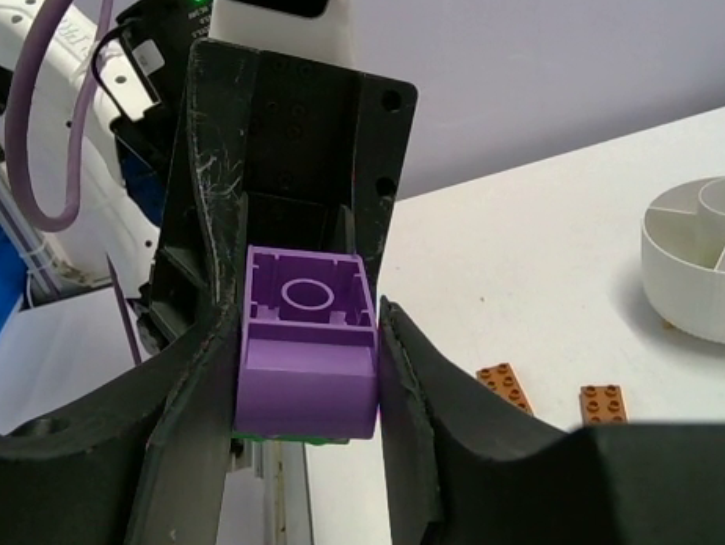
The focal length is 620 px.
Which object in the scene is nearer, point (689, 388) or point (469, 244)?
point (689, 388)

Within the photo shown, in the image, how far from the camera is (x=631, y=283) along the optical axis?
635 mm

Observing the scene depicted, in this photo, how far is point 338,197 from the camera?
0.740ft

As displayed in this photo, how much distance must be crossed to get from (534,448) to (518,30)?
83.2 cm

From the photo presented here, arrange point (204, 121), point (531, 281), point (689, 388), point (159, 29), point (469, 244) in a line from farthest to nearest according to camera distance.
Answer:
point (469, 244) → point (531, 281) → point (689, 388) → point (159, 29) → point (204, 121)

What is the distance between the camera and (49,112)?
0.459 meters

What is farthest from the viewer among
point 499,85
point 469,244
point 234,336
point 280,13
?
point 499,85

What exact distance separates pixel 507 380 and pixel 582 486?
54.0 cm

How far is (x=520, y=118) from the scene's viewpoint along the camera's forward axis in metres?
0.878

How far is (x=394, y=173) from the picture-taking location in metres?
0.218

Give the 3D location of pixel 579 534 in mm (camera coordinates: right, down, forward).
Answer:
(14, 17, 40)

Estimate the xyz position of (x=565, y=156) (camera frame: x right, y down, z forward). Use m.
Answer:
(0.285, -0.163, 0.866)

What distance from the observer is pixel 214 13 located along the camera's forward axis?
0.218m

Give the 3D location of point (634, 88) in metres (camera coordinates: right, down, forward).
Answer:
(0.390, -0.263, 0.880)

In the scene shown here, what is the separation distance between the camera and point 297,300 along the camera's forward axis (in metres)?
0.158

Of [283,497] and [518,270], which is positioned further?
[518,270]

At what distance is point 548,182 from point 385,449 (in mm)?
746

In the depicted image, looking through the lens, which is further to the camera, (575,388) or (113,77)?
(575,388)

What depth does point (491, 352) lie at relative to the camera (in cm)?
60.5

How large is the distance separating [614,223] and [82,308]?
2.283ft

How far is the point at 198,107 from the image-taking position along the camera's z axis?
0.646 feet

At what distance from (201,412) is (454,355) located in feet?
1.728

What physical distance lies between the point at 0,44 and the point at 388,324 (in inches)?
16.42
